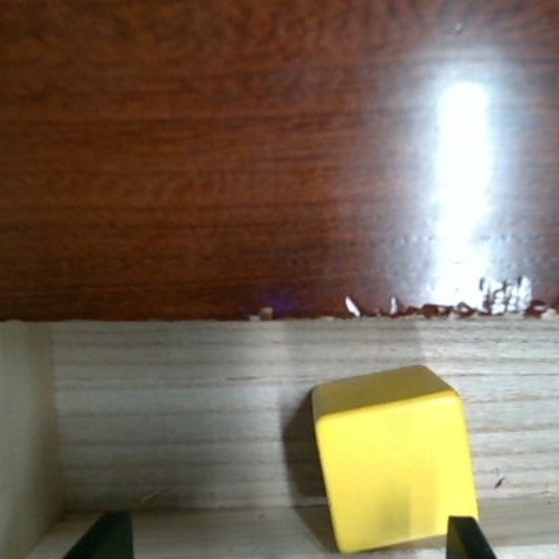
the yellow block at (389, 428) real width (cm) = 5.0
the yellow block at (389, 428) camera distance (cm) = 18.0
